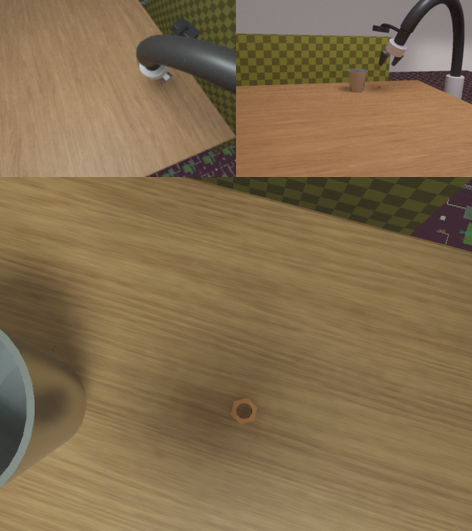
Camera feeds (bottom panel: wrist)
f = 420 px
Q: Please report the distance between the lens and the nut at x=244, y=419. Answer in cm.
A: ~23 centimeters.
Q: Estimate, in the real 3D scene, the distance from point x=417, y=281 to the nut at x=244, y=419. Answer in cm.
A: ~12 centimeters.
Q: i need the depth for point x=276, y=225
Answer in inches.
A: ~10 inches.
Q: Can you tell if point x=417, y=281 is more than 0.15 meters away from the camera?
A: Yes.
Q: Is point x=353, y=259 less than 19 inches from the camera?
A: Yes.
